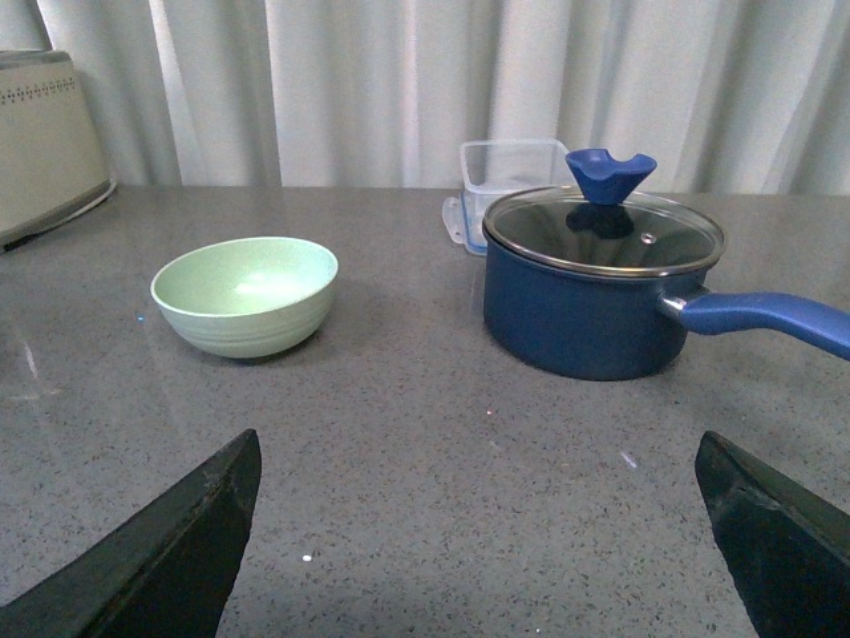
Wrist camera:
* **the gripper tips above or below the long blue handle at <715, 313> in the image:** below
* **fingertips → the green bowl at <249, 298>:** 384 mm
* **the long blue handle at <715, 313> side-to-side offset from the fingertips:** 157 mm to the right
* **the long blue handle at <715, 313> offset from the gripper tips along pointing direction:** 188 mm
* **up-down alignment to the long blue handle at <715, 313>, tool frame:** 74 mm down
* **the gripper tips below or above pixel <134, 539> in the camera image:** above
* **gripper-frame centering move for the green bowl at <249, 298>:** 159 mm to the left, 135 mm down
